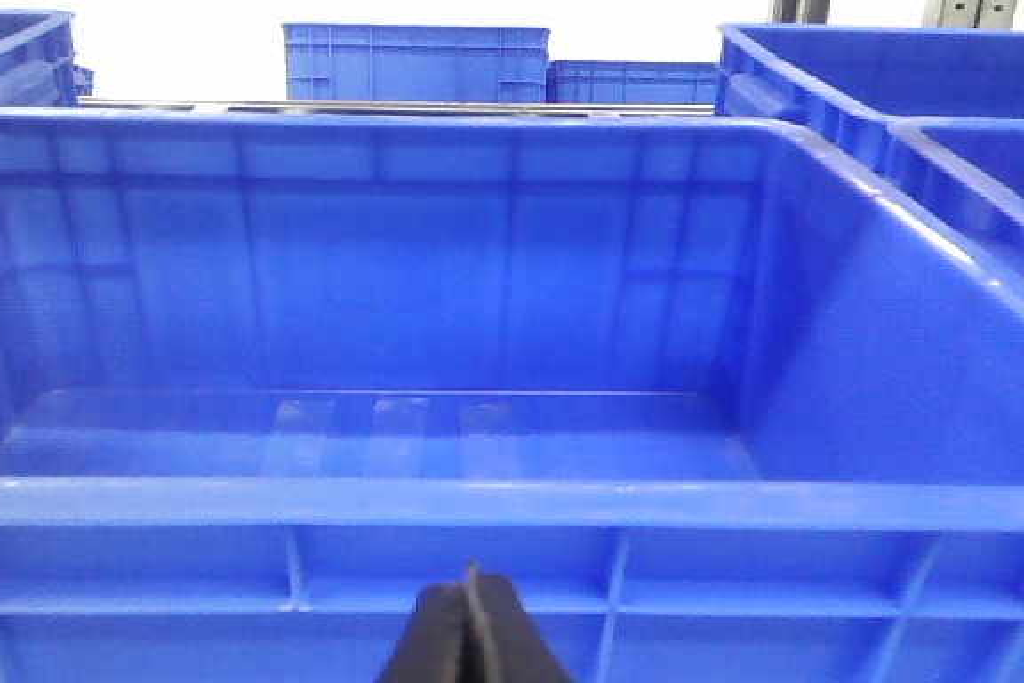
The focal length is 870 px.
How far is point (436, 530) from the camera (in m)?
0.17
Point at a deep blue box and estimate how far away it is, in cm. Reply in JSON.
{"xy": [2, 75], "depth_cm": 55.3}
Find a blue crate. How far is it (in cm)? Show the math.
Pixel: (335, 61)
Edge pixels: (286, 61), (545, 66)
Apparent size = √((545 − 286)² + (66 − 61)²) = 259 px
Physical size ≈ 34.3 cm
Depth = focal length × physical size ÷ apparent size = 870 × 34.3 ÷ 259 = 115.2 cm
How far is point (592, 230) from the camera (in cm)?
44.2
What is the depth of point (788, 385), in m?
0.40
